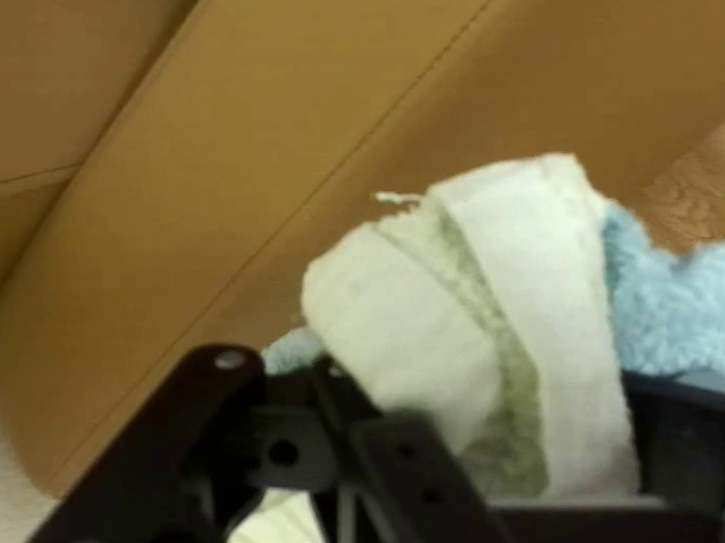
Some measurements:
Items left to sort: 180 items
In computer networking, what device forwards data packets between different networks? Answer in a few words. A router
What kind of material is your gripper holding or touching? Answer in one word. Fabric
The point at column 170, row 72: less than 0.61 m from camera? (Y/N) Y.
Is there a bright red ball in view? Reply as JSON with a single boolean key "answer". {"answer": false}
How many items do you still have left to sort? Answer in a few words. 180 items
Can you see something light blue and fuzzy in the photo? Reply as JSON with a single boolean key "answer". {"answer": true}
Quick one: depth of the couch at column 257, row 161? Round it. Answer in a sentence. The couch at column 257, row 161 appears at a camera distance of 0.30 m.
Is the point at column 177, row 480 nearer to the point the photo was taken from than the point at column 337, row 97? (Y/N) Y.
The point at column 441, row 70 — depth? Round it. Answer in a sentence. By my estimate, the point at column 441, row 70 is 0.26 m from the camera.
